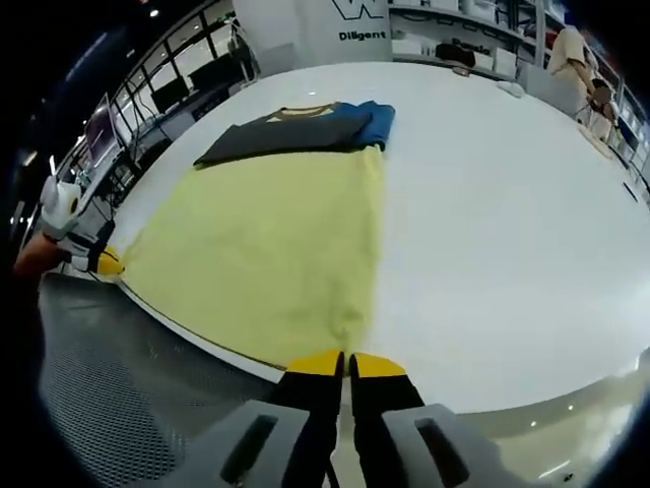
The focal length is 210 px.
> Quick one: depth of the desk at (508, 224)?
It's 16.0 cm away.
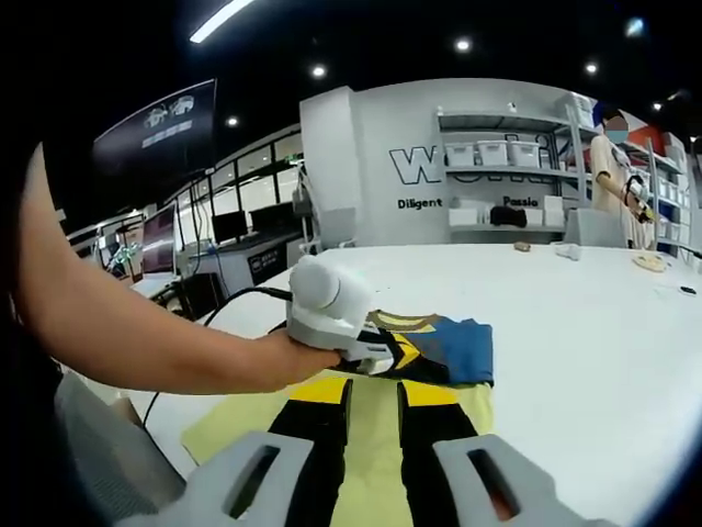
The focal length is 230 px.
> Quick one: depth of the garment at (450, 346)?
It's 33.4 cm away.
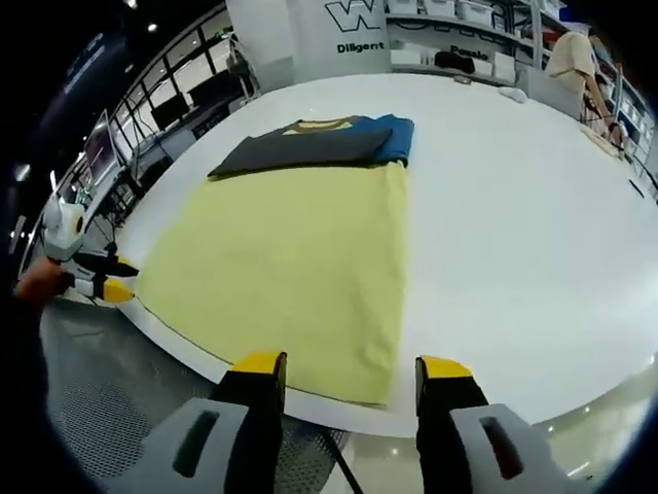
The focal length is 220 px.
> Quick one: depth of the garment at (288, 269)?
It's 18.4 cm away.
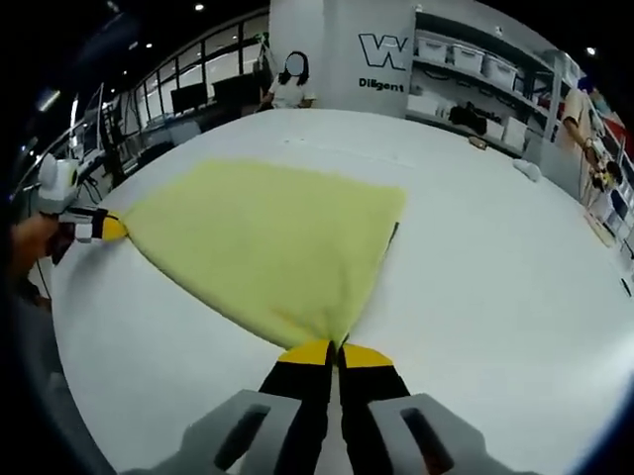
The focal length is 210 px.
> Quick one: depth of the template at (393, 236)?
It's 19.5 cm away.
